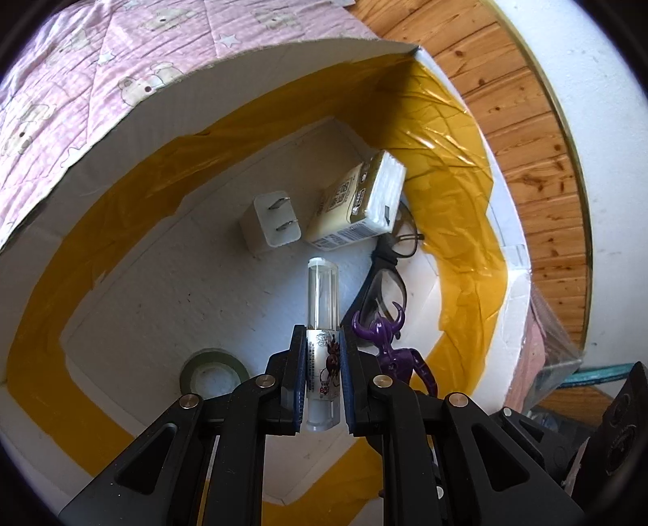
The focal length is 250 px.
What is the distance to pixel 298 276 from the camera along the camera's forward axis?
7.26 inches

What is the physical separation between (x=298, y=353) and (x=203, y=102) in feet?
0.32

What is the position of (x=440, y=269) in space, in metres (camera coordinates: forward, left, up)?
(0.263, -0.138, -0.001)

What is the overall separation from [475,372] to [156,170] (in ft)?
0.77

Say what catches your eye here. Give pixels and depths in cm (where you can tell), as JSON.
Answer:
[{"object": "pink bed quilt", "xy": [60, 81]}, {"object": "clear tube", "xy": [321, 299]}, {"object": "white plug adapter", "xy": [269, 226], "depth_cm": 13.3}, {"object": "open white box", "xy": [251, 56]}, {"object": "tape roll", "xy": [212, 370], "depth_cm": 14.0}]

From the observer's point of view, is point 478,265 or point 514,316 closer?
point 514,316

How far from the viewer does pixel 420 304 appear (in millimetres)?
255

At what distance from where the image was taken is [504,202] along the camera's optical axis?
163mm

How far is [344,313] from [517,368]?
0.15 metres

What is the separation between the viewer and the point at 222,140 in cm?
10.0

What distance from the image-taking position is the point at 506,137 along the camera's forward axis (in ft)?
1.09

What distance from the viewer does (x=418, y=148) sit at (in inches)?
7.22

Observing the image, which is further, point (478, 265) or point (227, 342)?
point (478, 265)

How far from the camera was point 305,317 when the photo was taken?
18.4cm

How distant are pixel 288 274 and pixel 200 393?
0.343 ft

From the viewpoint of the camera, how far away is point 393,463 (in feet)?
0.14

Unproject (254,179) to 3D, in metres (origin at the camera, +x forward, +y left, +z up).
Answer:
(0.170, 0.048, 0.065)

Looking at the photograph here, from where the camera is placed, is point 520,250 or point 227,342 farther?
point 520,250
